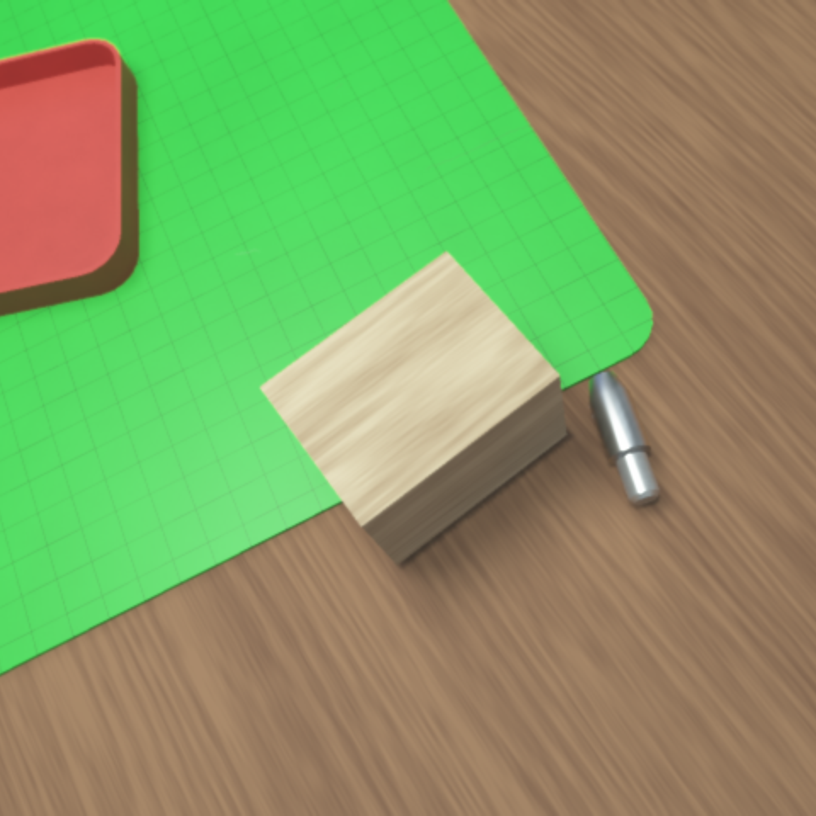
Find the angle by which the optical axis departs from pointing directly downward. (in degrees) 25
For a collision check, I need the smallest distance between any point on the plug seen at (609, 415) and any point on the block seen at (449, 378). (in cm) 0.8
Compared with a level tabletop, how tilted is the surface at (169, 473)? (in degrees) 0
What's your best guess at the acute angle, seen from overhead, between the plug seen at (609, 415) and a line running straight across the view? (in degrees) 76
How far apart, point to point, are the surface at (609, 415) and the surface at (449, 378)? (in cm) 5.2
